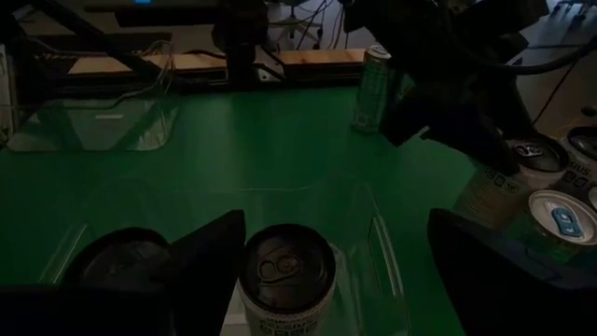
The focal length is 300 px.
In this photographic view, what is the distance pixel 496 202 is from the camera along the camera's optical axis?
10.85 inches

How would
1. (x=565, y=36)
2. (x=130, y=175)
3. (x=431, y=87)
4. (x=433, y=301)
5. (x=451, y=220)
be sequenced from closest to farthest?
(x=451, y=220) → (x=431, y=87) → (x=433, y=301) → (x=130, y=175) → (x=565, y=36)

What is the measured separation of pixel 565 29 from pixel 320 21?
10.055ft

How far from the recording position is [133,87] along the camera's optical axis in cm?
58.4

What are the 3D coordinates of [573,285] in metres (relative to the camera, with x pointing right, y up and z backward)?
(0.051, -0.021, -0.055)

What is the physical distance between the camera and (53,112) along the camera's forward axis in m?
0.53

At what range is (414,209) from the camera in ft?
1.33

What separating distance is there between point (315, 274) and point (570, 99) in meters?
3.17

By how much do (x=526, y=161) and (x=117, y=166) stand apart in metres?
0.50

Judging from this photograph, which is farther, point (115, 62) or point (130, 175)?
point (115, 62)

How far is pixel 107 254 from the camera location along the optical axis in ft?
0.56

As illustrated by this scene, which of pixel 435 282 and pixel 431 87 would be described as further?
pixel 435 282

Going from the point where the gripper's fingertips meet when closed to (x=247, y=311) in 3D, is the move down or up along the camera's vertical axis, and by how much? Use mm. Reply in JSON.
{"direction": "down", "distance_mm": 58}

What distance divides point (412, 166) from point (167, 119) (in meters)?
0.42

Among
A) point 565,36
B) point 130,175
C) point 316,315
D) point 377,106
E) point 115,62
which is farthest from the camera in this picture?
point 565,36

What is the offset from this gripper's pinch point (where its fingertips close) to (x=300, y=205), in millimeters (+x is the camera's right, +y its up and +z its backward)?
(-10, -30, -292)

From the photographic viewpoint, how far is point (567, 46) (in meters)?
3.23

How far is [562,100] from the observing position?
2381 millimetres

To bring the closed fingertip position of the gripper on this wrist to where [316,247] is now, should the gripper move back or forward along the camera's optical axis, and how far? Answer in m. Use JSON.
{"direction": "forward", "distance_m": 0.068}

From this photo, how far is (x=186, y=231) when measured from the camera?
365 millimetres

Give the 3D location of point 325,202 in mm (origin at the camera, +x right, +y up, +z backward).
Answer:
(33, -44, -407)

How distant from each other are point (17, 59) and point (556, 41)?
4.54 metres

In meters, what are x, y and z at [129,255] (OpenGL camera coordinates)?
(-0.097, -0.049, -0.170)

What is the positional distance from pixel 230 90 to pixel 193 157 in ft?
0.67

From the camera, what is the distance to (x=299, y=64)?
682 mm

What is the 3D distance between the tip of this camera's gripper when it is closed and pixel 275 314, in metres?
0.07

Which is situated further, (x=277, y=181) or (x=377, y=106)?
(x=377, y=106)
